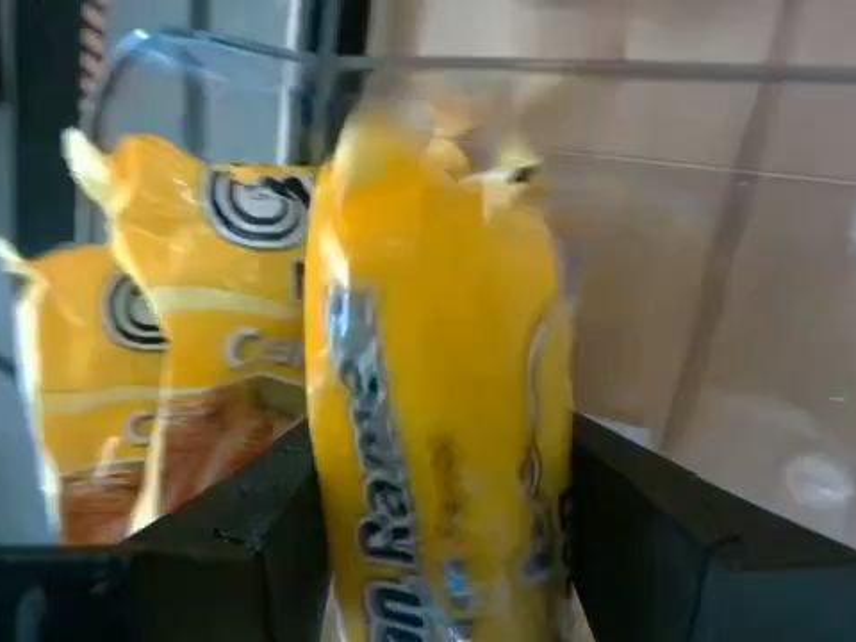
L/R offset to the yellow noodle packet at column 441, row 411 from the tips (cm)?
About 0.4 centimetres to the left.
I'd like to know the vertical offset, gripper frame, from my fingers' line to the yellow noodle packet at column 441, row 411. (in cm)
Shift 1.9 centimetres up to line up.
